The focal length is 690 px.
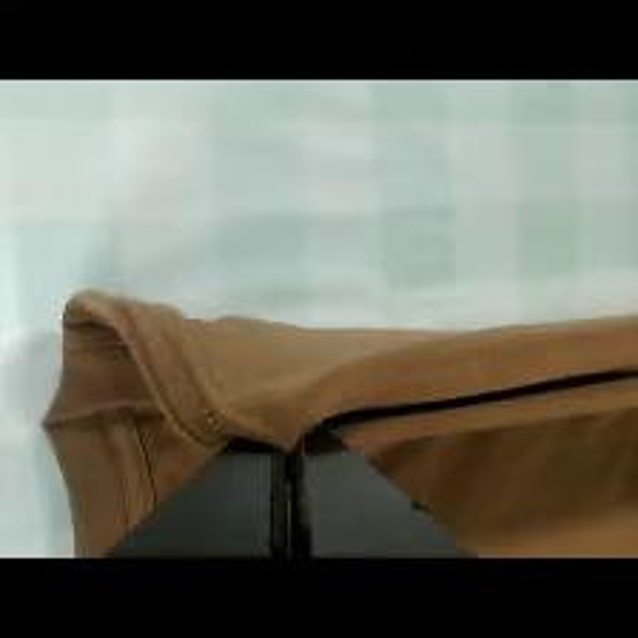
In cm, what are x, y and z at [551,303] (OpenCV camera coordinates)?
(13.0, -1.4, 34.9)

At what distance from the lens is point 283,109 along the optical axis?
28.8 cm

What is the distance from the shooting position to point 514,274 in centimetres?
34.0

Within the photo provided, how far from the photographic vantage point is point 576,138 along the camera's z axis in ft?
1.149

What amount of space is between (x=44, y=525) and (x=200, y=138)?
0.165 m

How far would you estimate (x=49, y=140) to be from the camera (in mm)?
260

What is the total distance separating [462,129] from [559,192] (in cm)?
6.5

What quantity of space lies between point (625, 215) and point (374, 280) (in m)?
0.156

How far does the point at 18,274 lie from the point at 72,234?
2.5 cm

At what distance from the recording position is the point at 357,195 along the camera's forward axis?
0.303m

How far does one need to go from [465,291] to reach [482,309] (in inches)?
0.51

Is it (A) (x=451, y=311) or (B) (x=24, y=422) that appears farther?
(A) (x=451, y=311)

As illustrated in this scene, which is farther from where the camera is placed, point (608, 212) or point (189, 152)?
point (608, 212)

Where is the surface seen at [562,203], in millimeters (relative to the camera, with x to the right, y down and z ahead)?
(136, -65, 349)

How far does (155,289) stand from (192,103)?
0.253 ft

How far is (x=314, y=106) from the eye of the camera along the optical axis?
0.293 metres

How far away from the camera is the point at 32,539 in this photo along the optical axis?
261mm

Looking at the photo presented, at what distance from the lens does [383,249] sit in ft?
1.017

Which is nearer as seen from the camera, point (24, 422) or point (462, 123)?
point (24, 422)

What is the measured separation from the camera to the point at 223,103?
284 mm

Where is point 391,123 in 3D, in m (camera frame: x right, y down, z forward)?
(0.043, -0.093, 0.308)
